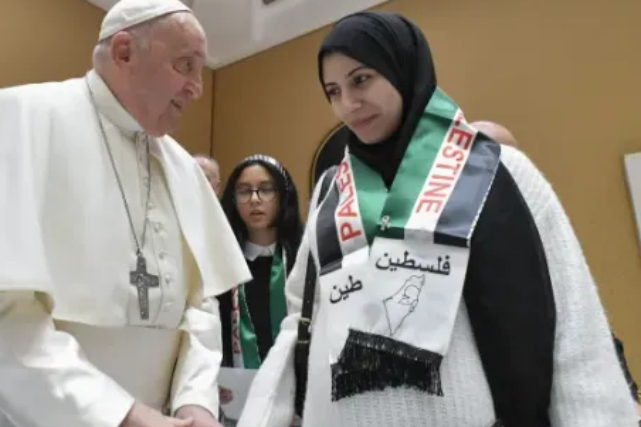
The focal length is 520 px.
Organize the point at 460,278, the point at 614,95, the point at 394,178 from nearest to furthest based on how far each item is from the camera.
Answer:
the point at 460,278 → the point at 394,178 → the point at 614,95

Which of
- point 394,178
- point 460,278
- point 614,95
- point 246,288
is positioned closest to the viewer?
point 460,278

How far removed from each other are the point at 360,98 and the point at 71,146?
0.58 metres

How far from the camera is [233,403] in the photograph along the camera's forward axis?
160cm

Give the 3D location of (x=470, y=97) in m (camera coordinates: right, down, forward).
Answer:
(0.85, -0.67, 3.08)

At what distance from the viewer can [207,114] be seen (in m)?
4.26

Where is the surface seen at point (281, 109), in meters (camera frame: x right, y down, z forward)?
(-0.29, -0.77, 3.88)

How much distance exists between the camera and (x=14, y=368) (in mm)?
706

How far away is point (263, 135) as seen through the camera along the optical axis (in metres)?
3.92

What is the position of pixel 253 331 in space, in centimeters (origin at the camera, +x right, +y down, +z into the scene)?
(-26, 45, 199)

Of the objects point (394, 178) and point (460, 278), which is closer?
point (460, 278)

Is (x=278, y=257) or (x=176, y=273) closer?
(x=176, y=273)

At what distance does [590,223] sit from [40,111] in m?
2.44

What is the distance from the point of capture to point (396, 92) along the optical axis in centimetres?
107

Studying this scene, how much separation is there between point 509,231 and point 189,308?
2.26ft

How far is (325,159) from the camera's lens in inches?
140

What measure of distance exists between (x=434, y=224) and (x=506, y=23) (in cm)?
260

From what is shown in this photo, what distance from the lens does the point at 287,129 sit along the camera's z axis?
3.80 metres

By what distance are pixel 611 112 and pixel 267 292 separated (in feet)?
6.20

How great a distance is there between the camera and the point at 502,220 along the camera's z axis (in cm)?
87

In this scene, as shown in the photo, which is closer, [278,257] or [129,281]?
[129,281]

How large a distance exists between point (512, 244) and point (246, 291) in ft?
4.51

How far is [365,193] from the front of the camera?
102 centimetres
